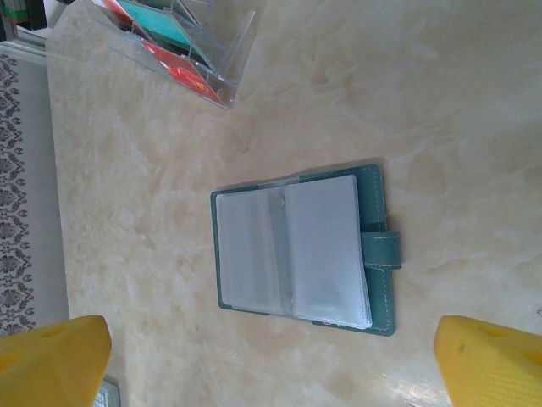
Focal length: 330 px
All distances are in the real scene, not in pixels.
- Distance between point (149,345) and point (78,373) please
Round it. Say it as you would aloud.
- thirty-five centimetres
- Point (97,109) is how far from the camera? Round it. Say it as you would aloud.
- forty-eight centimetres
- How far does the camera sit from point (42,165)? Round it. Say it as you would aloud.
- sixty-four centimetres
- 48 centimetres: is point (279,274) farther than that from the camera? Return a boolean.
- false
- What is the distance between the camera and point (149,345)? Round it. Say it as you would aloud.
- forty centimetres
